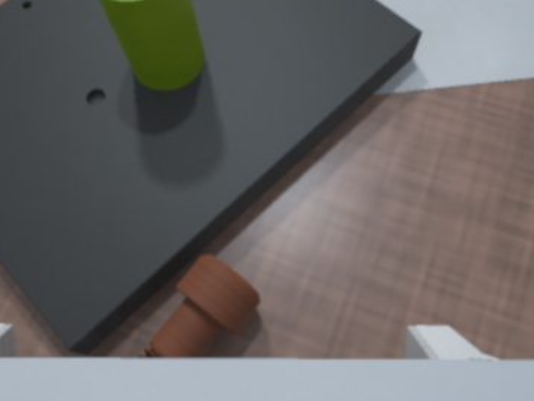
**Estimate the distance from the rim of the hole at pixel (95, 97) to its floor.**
approx. 0.3 cm

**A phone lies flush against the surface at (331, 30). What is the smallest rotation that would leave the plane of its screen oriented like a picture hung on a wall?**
approx. 90 degrees

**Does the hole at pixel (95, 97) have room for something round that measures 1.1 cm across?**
no

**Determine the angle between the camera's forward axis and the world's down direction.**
approx. 22 degrees

